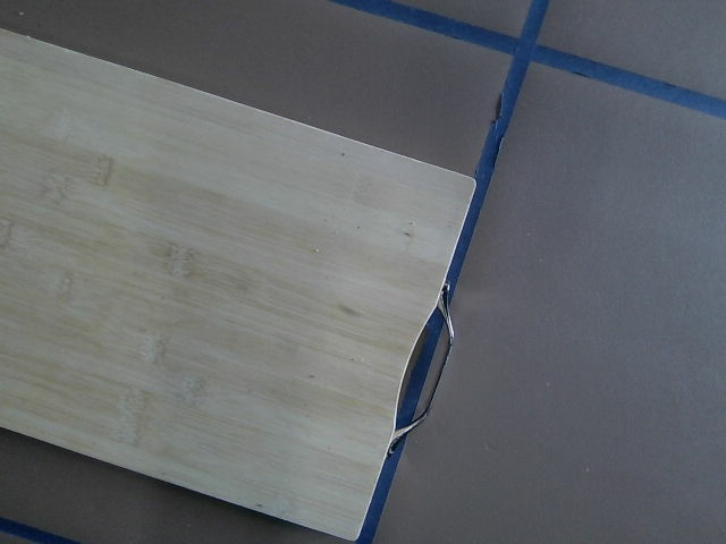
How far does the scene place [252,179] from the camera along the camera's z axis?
0.321 m

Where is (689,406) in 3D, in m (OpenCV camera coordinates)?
(0.207, 0.087, 0.333)

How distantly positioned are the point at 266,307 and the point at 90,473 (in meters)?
0.165

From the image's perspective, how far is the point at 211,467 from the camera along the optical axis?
0.333m

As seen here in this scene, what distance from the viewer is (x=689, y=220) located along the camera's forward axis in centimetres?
32.5

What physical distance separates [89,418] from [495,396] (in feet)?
0.852

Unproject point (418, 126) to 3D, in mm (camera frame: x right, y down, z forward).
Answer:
(33, -89, 325)

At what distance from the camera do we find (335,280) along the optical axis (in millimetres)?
323

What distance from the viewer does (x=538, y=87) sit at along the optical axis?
322mm

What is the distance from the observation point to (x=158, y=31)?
32.7 cm

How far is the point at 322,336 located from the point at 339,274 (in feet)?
0.130

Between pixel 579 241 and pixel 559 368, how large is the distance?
81 mm

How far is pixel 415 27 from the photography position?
0.322m

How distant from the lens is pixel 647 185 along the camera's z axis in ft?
1.062

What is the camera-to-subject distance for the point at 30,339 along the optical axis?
33.2cm

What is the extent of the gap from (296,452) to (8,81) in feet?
0.957

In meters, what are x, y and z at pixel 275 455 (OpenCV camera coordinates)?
(-0.056, 0.117, 0.332)

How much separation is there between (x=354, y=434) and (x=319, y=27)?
0.835 ft
